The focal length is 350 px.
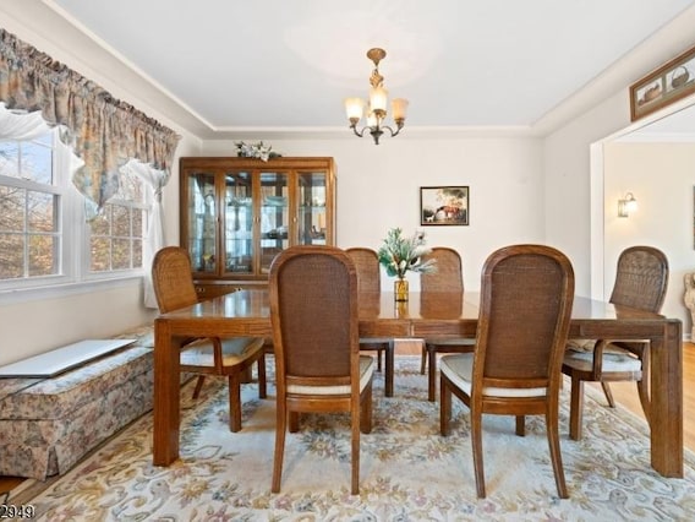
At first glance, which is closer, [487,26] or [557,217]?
[487,26]

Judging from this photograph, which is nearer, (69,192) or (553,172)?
(69,192)

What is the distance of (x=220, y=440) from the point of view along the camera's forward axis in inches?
75.3

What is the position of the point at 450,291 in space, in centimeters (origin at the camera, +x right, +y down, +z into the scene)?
(82, 24, 271)

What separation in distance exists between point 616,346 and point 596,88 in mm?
2134

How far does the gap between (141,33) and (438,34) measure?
5.91 ft

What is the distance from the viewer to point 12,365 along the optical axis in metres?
1.91

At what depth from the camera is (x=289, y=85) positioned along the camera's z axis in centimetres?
277

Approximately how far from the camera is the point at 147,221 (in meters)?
3.32

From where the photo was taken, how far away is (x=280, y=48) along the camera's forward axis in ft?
7.41

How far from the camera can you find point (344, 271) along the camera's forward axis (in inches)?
54.4

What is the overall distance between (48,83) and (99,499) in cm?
221

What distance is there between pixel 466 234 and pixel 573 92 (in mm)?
1721

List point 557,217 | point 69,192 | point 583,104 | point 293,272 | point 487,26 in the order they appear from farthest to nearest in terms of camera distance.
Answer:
1. point 557,217
2. point 583,104
3. point 69,192
4. point 487,26
5. point 293,272

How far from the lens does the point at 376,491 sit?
1464 millimetres

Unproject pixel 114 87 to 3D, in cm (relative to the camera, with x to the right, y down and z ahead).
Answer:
(-181, -135, 277)

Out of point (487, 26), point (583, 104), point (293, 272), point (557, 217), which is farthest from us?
point (557, 217)

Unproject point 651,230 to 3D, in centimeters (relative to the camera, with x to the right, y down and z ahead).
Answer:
(350, -34, 386)

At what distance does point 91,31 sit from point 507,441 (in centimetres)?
336

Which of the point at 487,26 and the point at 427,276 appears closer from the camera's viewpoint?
the point at 487,26

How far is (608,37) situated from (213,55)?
253 cm

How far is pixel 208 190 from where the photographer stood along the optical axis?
12.6 feet

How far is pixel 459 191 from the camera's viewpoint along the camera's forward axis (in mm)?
4074
